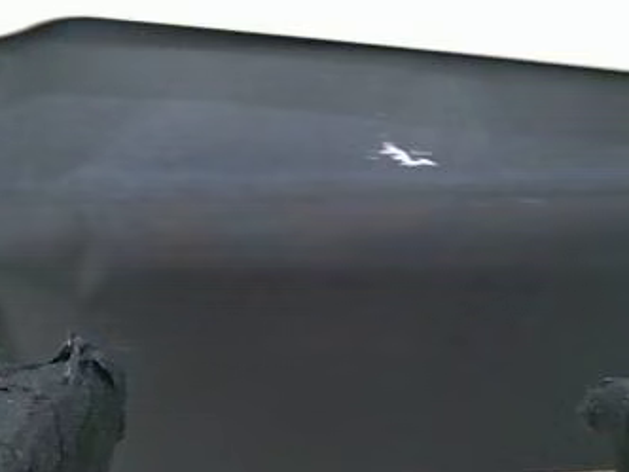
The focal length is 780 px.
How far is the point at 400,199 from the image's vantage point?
0.598 ft

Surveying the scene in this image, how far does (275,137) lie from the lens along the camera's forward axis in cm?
19.1

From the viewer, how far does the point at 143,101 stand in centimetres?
19.7

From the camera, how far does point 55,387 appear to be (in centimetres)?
8.2

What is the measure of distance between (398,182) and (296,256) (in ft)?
0.098

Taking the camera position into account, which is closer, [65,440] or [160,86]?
[65,440]

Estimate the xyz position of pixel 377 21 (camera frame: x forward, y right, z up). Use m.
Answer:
(0.211, 0.017, 0.057)

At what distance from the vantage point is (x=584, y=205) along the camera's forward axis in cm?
18.7

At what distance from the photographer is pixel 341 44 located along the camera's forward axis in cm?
21.9

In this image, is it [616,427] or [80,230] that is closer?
[616,427]

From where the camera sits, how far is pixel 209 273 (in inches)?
7.24

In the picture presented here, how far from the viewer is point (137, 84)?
20.1 cm

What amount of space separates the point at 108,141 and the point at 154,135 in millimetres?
11

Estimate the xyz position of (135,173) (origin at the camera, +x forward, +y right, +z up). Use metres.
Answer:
(0.182, -0.042, 0.014)

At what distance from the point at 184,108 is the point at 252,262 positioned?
1.73 inches

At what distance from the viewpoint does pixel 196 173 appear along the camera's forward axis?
0.599 ft

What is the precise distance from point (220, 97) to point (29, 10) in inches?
2.22

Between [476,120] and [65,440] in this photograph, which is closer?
[65,440]

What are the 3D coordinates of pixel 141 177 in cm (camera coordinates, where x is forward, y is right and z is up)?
(18.1, -4.1, 1.3)

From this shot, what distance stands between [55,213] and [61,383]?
3.98 inches

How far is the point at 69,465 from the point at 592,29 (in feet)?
0.604
